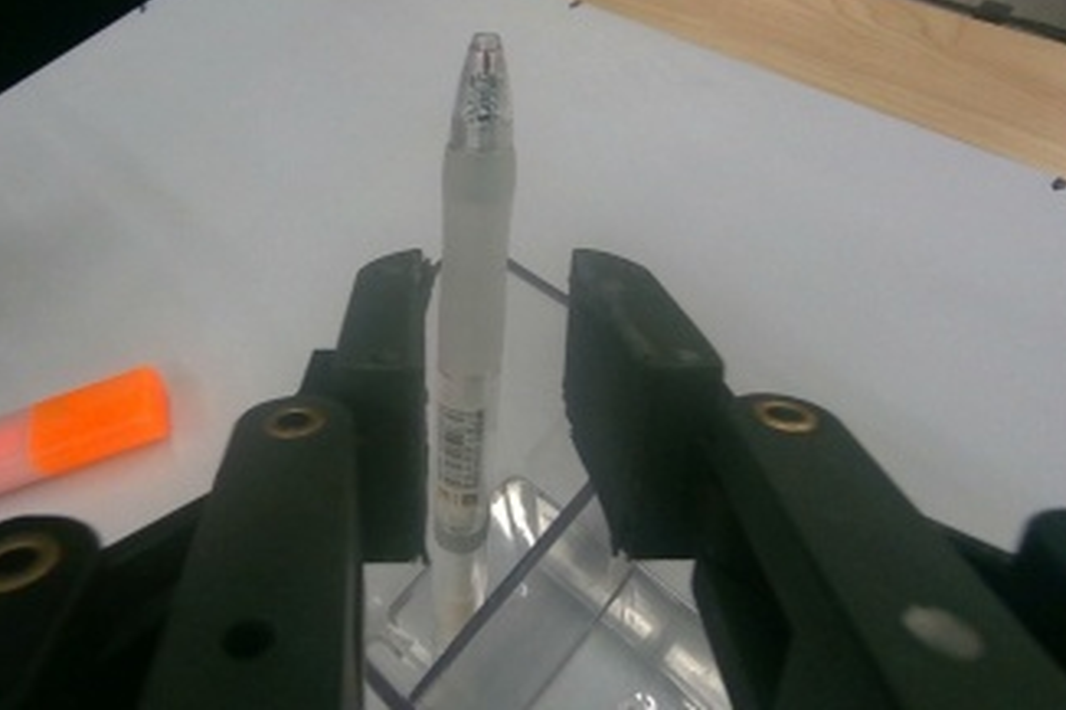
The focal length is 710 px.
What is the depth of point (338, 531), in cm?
6.0
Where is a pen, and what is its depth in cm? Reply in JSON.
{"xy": [479, 158], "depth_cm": 10.8}
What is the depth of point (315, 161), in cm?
29.7
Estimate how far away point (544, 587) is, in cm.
18.6
